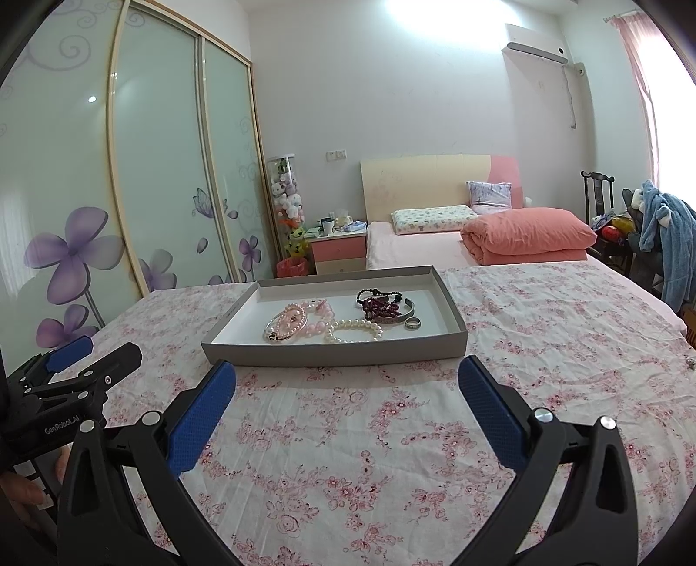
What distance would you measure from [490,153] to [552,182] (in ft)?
2.61

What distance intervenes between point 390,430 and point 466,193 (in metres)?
2.33

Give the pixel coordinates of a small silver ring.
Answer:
(413, 323)

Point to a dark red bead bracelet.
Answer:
(383, 307)

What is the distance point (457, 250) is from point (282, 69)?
222.7 centimetres

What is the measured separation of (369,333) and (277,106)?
2.48 meters

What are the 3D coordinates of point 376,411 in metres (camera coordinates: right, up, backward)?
(0.027, -0.120, -0.229)

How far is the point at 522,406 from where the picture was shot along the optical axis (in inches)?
2.56

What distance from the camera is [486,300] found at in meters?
0.38

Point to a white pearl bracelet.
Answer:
(355, 330)

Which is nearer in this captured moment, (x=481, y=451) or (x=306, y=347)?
(x=481, y=451)

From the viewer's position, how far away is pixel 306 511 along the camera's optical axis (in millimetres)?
140

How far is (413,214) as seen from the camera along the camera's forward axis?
2.02 metres

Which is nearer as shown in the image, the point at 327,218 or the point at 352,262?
the point at 352,262

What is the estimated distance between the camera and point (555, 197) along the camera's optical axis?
2044 millimetres

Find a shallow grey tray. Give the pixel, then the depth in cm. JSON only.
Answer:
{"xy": [331, 354], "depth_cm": 28.5}

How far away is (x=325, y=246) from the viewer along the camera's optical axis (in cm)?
214.5

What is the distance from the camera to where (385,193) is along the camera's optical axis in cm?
220.7

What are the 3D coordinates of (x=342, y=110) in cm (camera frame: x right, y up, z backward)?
(-4.9, 150.8, -201.5)

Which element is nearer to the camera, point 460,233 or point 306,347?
point 306,347

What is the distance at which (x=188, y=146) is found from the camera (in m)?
1.24
